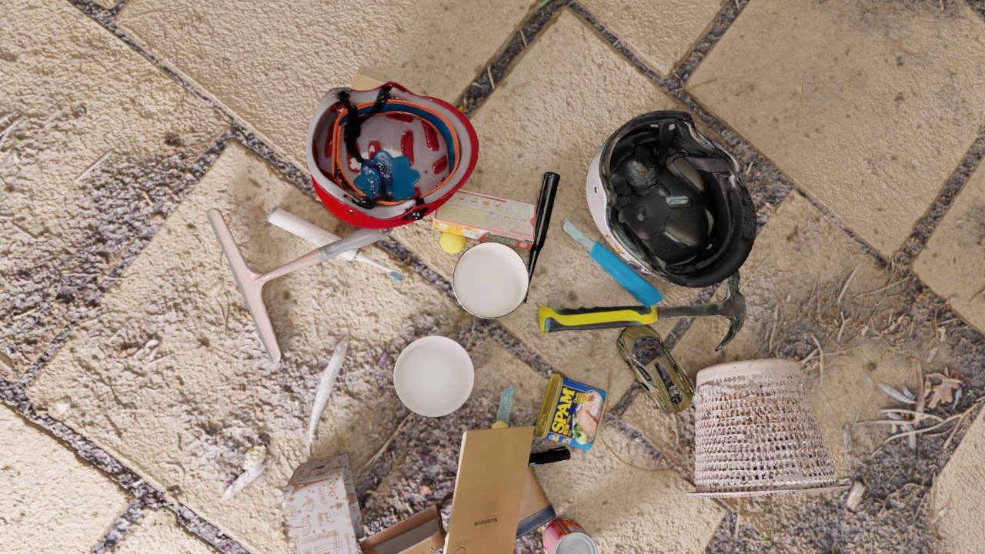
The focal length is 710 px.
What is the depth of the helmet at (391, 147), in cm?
102.4
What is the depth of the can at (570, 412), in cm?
109.3
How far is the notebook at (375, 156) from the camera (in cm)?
110.1
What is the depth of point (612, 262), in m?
1.126
